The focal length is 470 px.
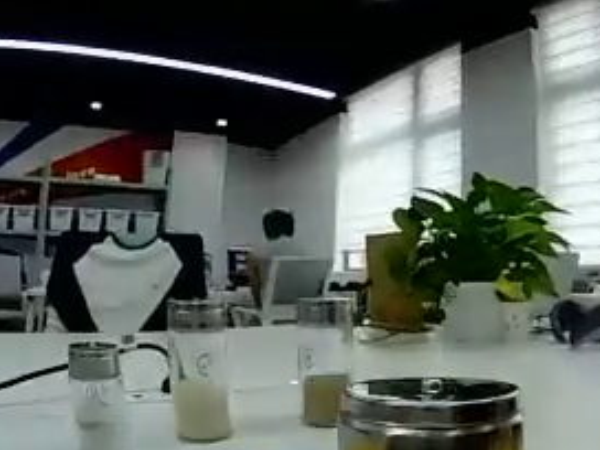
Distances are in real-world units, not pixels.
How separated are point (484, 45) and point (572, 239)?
1.565 metres

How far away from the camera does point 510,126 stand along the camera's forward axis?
2710mm

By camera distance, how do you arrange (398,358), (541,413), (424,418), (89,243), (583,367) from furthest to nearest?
1. (89,243)
2. (398,358)
3. (583,367)
4. (541,413)
5. (424,418)

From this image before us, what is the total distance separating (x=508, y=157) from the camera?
8.864 ft

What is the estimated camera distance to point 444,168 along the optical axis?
3275 millimetres

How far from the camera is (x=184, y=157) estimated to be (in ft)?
17.207

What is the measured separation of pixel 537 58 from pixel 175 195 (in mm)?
3909

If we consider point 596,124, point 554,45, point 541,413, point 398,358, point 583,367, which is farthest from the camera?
point 554,45

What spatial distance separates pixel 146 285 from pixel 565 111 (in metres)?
2.443

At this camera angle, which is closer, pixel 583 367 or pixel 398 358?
pixel 583 367

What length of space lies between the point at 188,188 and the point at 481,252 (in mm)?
4638

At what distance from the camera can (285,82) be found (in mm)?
4013

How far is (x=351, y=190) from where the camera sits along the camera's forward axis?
4.371m

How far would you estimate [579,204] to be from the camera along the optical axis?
7.425 ft

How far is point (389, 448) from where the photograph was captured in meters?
0.085

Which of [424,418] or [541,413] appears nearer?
[424,418]

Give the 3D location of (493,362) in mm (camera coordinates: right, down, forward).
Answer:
(307, 226, 683)

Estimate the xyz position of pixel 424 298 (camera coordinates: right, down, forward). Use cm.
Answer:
(29.6, 17.7, 107.0)

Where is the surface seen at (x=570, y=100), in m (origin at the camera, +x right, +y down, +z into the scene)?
(1.556, -0.783, 2.349)

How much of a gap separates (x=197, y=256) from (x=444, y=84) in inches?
109.10

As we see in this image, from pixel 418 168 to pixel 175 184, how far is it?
9.291ft

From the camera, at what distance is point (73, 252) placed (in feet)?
3.948

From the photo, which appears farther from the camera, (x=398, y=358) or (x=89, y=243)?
(x=89, y=243)
